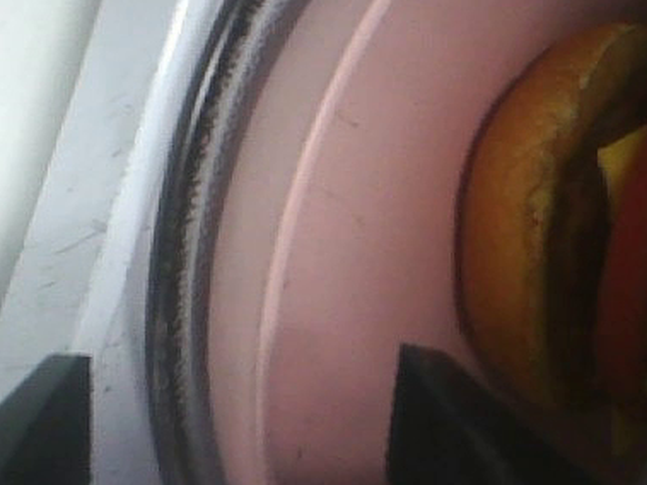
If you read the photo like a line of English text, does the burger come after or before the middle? After
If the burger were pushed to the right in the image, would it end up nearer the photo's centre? No
